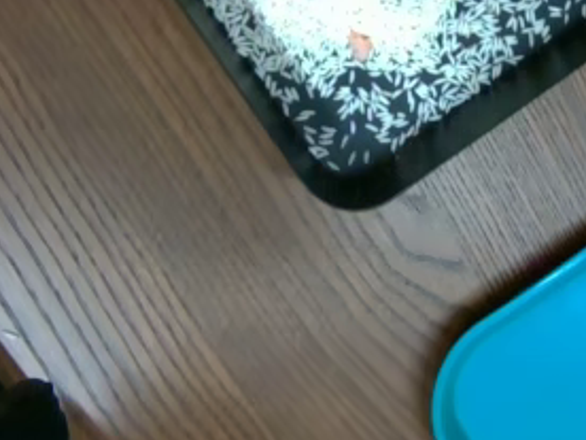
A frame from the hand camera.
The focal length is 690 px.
Q1. What's the distance to point (578,383) from the camera position? [inches]
A1. 13.4 in

Q2. What's the distance to point (75,37) from the camera position? [inches]
A2. 12.0 in

Q3. What's the distance to point (192,428) from the camera position? [inches]
A3. 13.3 in

Q4. What's the distance to point (553,328) from the camera position? [inches]
A4. 13.2 in

Q5. What's the distance to point (349,243) from the camera position? [inches]
A5. 12.8 in

